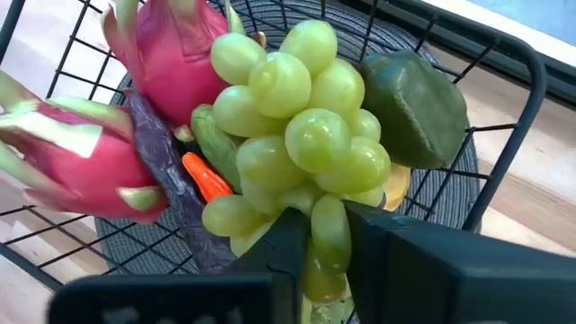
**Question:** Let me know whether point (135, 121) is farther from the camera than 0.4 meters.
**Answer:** no

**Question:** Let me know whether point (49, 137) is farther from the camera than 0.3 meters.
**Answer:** no

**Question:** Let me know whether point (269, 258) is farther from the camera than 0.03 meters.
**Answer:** yes

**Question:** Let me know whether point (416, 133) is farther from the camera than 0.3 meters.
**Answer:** no

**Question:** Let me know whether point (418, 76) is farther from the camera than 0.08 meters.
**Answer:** yes

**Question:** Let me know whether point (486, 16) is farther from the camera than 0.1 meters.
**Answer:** yes

